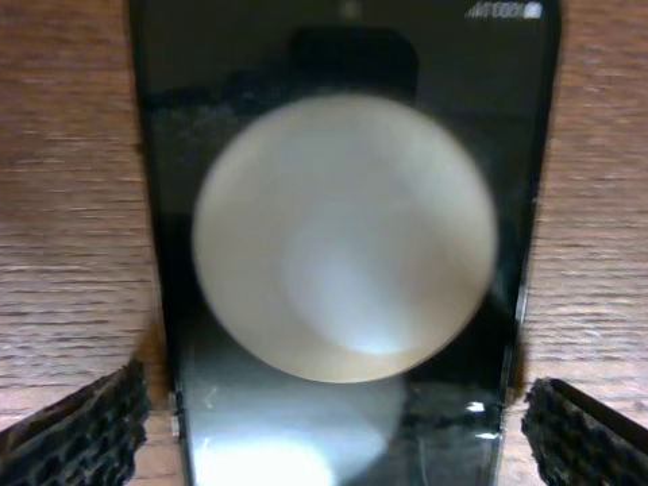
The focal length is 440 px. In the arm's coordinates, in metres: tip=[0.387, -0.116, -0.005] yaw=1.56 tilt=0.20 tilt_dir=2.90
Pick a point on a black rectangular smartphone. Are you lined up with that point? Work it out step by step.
Black rectangular smartphone: pixel (239, 56)
Spot straight below the gripper: (341, 390)
Gap right in the image ~ -0.019 m
Gap up in the image ~ 0.069 m
Image right, in the arm's axes = (cos(yaw), sin(yaw)) = (cos(1.56), sin(1.56)) = (0.011, 1.000)
Image up, in the arm's axes = (-sin(yaw), cos(yaw)) = (-1.000, 0.011)
Move = gap right * image right + gap up * image up = -0.019 * (0.011, 1.000) + 0.069 * (-1.000, 0.011) = (-0.069, -0.018) m
New position = tip + move = (0.387, -0.116) + (-0.069, -0.018) = (0.318, -0.134) m
Length of the move = sqrt((-0.069)**2 + (-0.018)**2) = 0.071 m
Lined up (within 0.02 m)? 0.071 >= 0.02, so no
